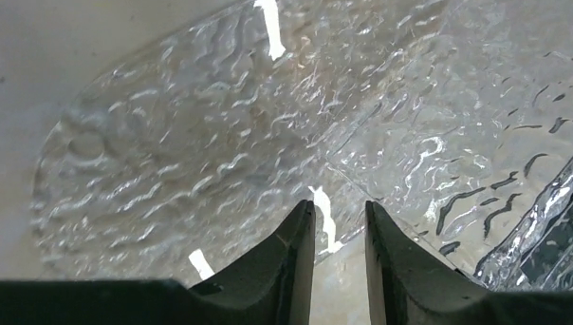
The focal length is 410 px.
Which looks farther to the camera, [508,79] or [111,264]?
[111,264]

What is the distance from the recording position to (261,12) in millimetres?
136

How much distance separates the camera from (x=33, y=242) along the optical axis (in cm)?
13.8

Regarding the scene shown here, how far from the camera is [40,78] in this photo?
120 mm

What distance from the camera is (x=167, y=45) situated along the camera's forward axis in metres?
0.129

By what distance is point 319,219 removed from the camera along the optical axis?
0.606 feet

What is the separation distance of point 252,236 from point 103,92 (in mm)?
79

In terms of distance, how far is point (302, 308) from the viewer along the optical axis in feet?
0.380

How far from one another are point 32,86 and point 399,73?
0.417 feet

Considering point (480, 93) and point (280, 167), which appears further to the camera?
point (280, 167)

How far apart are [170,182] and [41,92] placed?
46mm

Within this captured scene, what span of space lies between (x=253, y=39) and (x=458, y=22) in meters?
0.086

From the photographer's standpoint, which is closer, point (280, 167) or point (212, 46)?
point (212, 46)

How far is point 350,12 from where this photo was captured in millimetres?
149

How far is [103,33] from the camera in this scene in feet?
0.397

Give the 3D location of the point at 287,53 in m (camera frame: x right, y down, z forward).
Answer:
(0.001, -0.038, 0.145)

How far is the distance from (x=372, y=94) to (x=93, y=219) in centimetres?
11.2

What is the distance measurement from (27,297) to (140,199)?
4.45 inches

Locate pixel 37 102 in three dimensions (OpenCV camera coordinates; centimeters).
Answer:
(-6.8, -1.7, 12.2)

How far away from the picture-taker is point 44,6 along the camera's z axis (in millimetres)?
113

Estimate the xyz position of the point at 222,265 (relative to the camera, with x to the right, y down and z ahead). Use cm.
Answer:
(-2.5, 4.2, 17.2)
